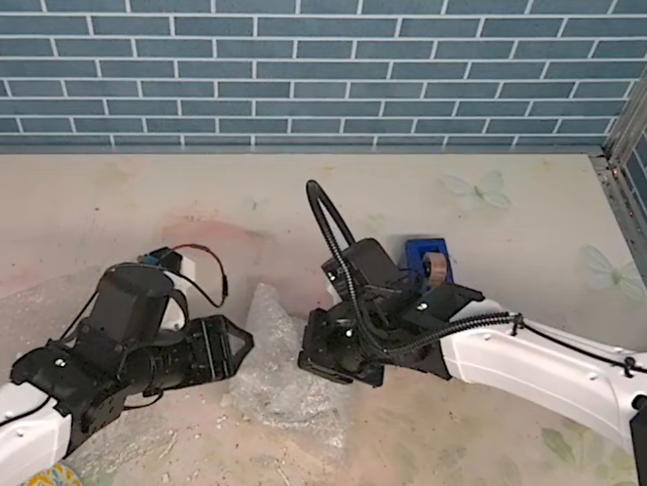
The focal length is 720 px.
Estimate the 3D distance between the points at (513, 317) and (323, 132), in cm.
71.1
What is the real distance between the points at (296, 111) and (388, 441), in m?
0.56
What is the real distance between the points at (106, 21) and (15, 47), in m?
0.15
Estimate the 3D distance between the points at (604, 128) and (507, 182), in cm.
21.3
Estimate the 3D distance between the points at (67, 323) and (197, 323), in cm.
34.7
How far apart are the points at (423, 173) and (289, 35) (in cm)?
33.4
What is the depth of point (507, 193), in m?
1.19
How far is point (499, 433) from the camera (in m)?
0.93
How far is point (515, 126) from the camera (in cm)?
124.2
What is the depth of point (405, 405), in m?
0.95
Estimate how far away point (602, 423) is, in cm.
51.6
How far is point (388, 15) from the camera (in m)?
1.07
